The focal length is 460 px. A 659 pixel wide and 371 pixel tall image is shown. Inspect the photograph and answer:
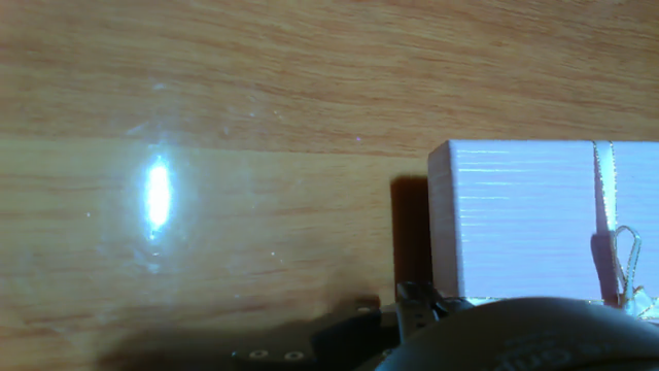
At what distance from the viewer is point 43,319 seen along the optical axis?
0.204m

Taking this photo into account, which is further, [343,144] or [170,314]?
[343,144]

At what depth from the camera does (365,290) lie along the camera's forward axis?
0.859 ft

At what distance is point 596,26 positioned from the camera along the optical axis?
356mm

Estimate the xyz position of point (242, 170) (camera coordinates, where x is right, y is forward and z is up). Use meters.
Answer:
(-0.049, 0.244, 0.009)

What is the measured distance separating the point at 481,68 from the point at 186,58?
0.187 metres

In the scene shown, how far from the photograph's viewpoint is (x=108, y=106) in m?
0.224

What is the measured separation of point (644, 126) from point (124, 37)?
36.8 cm

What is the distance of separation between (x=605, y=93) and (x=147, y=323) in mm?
346

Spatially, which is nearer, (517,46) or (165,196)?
(165,196)

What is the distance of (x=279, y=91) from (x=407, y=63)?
0.086 metres

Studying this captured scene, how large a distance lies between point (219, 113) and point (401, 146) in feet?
0.354

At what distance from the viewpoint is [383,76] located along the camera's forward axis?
0.927 feet

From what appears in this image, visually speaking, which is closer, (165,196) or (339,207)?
(165,196)

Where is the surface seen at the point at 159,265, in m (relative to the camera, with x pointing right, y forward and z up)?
(-0.085, 0.224, -0.037)

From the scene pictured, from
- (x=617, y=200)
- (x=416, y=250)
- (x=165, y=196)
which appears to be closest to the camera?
(x=617, y=200)

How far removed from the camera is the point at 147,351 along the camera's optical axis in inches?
8.59

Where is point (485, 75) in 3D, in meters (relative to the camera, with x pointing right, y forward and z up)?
(0.100, 0.311, 0.074)

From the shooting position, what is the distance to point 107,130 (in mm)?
223

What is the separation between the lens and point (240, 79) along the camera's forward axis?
250mm

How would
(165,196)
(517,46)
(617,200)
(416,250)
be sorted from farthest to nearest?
(517,46) > (416,250) > (165,196) > (617,200)

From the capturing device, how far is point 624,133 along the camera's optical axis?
353 mm

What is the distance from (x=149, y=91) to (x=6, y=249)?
95 mm
